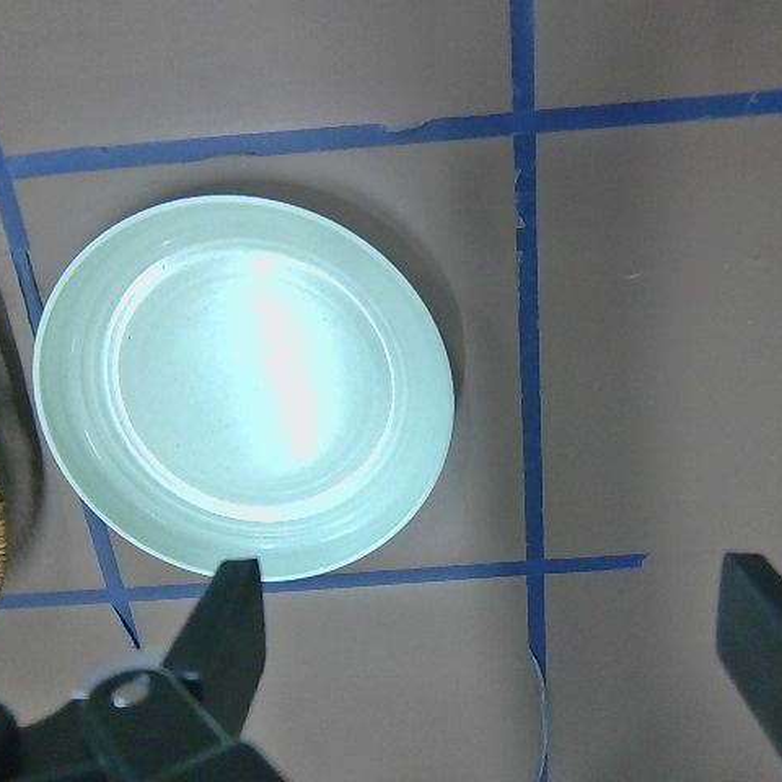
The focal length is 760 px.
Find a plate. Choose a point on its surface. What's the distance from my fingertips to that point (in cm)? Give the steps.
Where the fingertips would meet: pixel (489, 574), depth: about 15.9 cm
Plate: pixel (246, 395), depth: about 37.9 cm
Forward = object depth - fingertip depth = 37.9 - 15.9 = 22.0 cm
Right of the fingertips: about -10.5 cm
Down from the fingertips: about -3.6 cm
Straight-line distance = sqrt(forward^2 + right^2 + down^2) = sqrt(22.0^2 + (-10.5)^2 + (-3.6)^2) = 24.6 cm
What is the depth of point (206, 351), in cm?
37.0
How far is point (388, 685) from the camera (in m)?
0.461
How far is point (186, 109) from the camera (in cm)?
33.3
